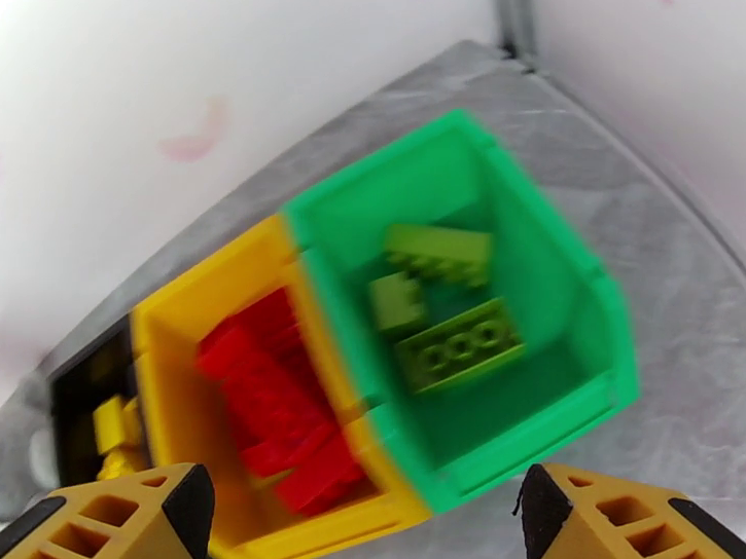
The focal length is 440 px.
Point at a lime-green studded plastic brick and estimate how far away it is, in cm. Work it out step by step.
Position in the image: (450, 255)
Edge pixels: (385, 248), (487, 261)
Size in the image = √((487 − 385)² + (261 − 248)²) = 103 px
True size ≈ 6.1 cm
Depth = focal length × true size ÷ size in the image = 440 × 6.1 ÷ 103 = 26.1 cm
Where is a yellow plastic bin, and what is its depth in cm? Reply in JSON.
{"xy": [373, 511], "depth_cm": 19.1}
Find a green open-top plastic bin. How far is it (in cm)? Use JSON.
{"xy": [459, 441], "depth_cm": 22.8}
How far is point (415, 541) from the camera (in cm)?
21.4
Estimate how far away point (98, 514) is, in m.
0.062
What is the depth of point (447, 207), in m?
0.283
